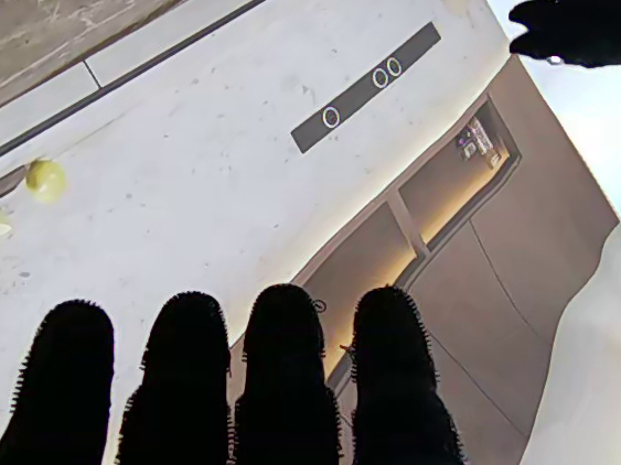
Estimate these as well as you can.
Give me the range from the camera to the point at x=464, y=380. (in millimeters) 941 millimeters
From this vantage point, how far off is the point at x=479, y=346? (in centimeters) 97.3 centimeters
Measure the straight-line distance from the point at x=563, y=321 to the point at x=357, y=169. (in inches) 21.0 inches
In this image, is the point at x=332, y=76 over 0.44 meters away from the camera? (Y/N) Y
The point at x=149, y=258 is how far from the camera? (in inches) 26.5 inches
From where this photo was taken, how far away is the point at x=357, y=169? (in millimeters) 877 millimeters
